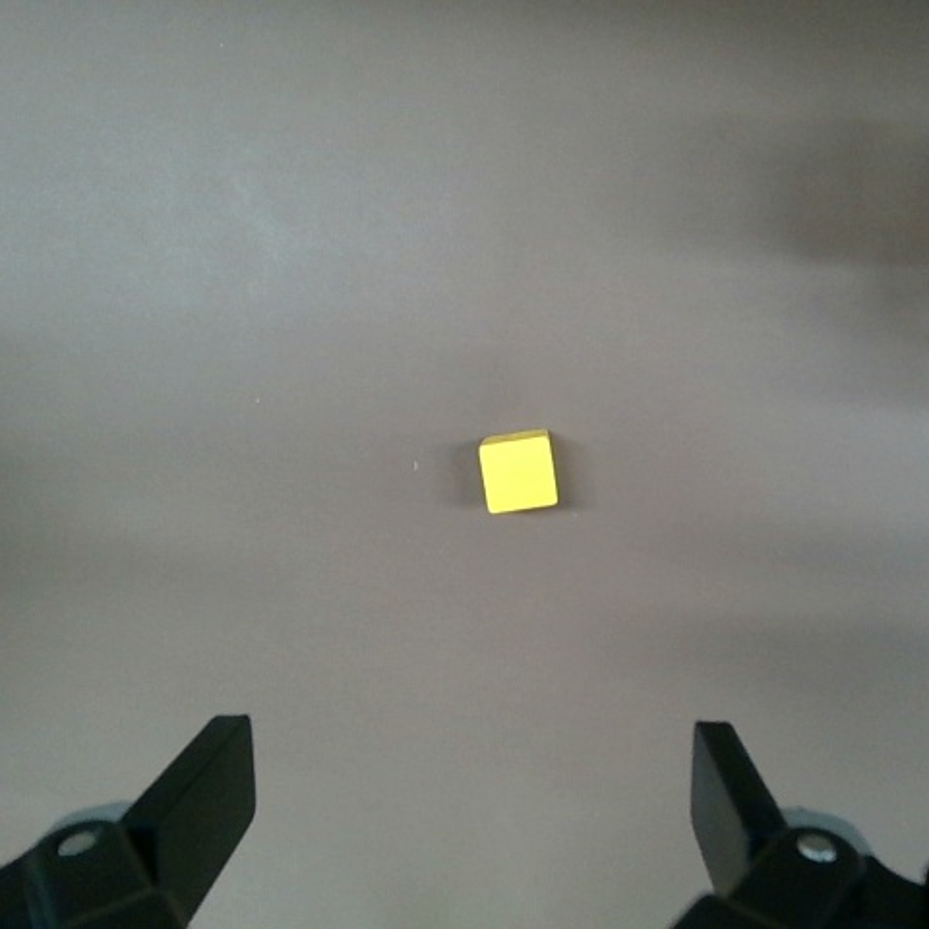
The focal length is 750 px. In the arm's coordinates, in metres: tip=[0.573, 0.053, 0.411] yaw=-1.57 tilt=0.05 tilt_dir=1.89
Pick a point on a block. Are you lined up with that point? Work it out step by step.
Block: at (517, 475)
Spot straight below the gripper: (531, 485)
Error right in the image ≈ -0.010 m
Error up in the image ≈ 0.008 m
Image right, in the arm's axes = (cos(yaw), sin(yaw)) = (cos(-1.57), sin(-1.57)) = (0.001, -1.000)
Image up, in the arm's axes = (-sin(yaw), cos(yaw)) = (1.000, 0.001)
Move = error right × image right + error up × image up = -0.010 × (0.001, -1.000) + 0.008 × (1.000, 0.001) = (0.008, 0.010) m
Target = tip + move = (0.573, 0.053) + (0.008, 0.010) = (0.581, 0.063) m
Length of the move = √(0.008² + 0.010²) = 0.013 m
Lined up (within 0.02 m)? 0.013 < 0.02, so yes
